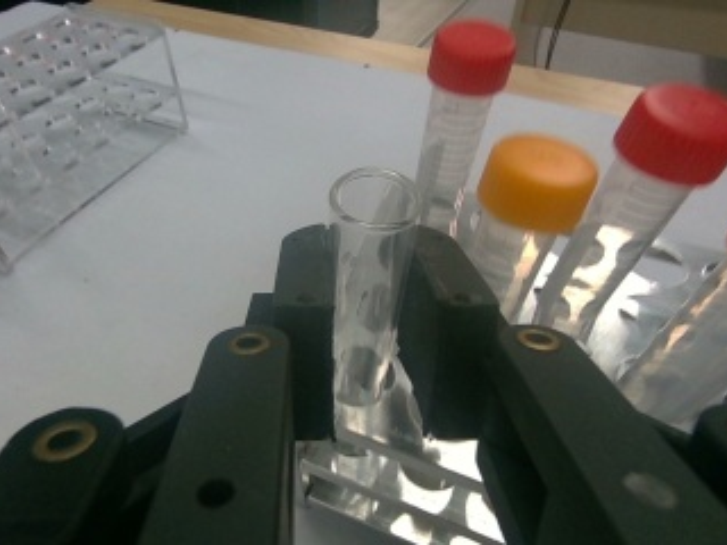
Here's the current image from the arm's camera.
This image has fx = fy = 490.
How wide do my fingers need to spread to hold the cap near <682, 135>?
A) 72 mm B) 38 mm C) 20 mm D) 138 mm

C

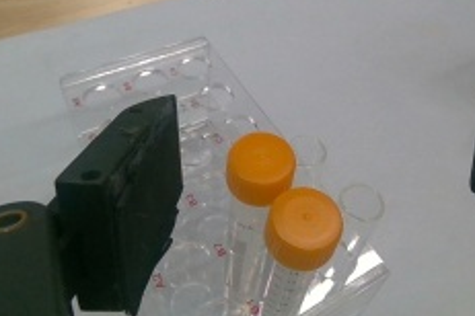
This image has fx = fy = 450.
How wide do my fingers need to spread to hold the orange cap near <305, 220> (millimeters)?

20 mm

